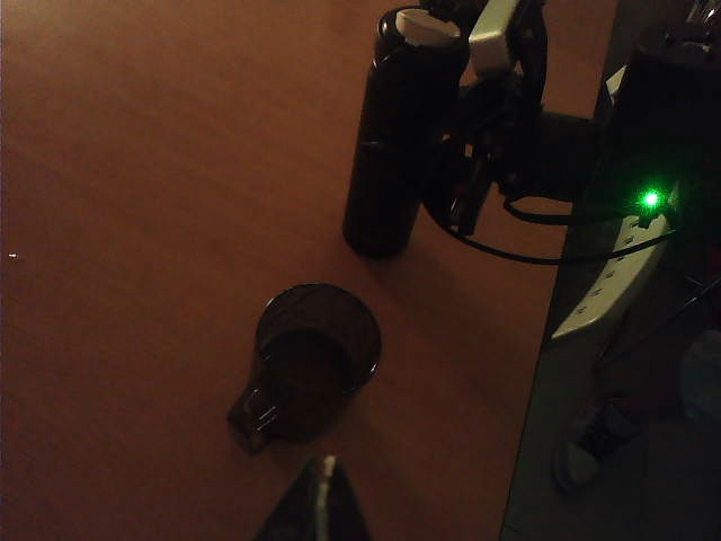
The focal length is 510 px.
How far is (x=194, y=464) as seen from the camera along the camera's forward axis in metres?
0.346

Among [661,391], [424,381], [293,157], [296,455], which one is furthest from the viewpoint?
[661,391]

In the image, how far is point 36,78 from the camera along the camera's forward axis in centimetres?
49.7

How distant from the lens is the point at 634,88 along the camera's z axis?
311 millimetres

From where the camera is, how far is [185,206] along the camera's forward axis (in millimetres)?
461

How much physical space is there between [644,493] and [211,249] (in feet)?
4.172

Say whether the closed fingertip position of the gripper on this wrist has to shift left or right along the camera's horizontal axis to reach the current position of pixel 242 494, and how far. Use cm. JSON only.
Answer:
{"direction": "left", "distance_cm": 7.6}

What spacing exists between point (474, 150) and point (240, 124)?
0.924 feet

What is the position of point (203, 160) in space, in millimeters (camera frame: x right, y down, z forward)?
(-162, -108, 497)

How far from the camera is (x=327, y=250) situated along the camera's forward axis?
0.477 m

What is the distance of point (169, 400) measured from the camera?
14.38 inches

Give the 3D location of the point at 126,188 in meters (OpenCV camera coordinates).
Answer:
(-0.215, -0.074, 0.455)

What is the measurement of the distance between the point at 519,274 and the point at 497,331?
81mm

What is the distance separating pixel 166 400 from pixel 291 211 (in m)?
0.208

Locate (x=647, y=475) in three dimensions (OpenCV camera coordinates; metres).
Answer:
(0.690, 0.506, 1.279)

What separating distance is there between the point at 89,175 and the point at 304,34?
34.2 centimetres

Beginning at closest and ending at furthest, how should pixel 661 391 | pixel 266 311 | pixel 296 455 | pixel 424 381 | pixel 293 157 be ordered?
pixel 266 311 < pixel 296 455 < pixel 424 381 < pixel 293 157 < pixel 661 391

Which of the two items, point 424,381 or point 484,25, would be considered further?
point 424,381

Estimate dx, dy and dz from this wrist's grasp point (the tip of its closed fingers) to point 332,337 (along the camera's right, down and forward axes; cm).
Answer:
(-1.7, 0.9, 26.8)

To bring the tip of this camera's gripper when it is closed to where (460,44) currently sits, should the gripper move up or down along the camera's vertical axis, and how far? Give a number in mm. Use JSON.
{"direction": "up", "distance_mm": 183}

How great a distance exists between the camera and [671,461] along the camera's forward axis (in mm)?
1317

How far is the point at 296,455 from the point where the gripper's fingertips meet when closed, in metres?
0.291

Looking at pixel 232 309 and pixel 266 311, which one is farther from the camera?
pixel 232 309

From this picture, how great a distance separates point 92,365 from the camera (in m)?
0.365

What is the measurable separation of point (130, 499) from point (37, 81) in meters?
0.407

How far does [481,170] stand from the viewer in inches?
14.29

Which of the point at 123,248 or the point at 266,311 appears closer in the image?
the point at 266,311
